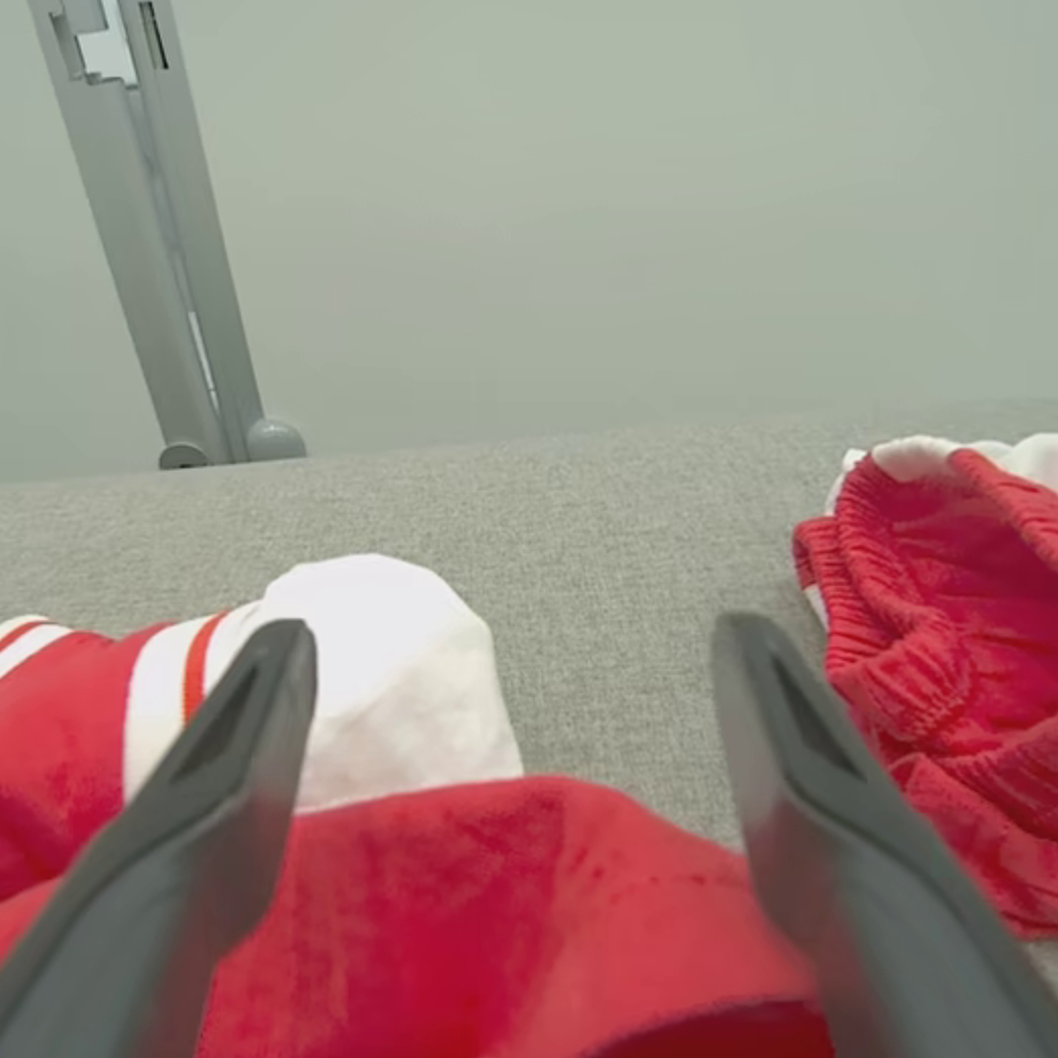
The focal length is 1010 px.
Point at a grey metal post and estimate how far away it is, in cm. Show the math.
Position in the image: (130, 120)
Opposite edges: (80, 165), (197, 132)
Span in pixels = √((197 - 80)² + (165 - 132)²) = 122 px
Actual span ≈ 7.4 cm
Depth = focal length · actual span / span in pixels = 1010 · 7.4 / 122 = 61.3 cm
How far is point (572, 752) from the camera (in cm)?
23.0
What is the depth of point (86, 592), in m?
0.305
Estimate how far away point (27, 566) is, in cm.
32.4
